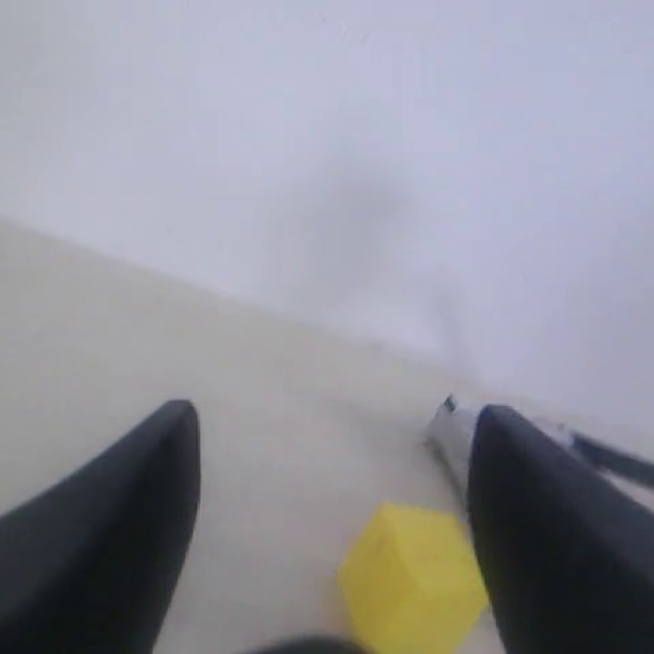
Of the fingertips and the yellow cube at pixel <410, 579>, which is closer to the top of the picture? The fingertips
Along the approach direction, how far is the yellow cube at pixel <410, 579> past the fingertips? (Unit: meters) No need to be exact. 0.19m
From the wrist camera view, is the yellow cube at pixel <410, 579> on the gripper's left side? No
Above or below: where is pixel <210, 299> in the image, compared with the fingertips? Above
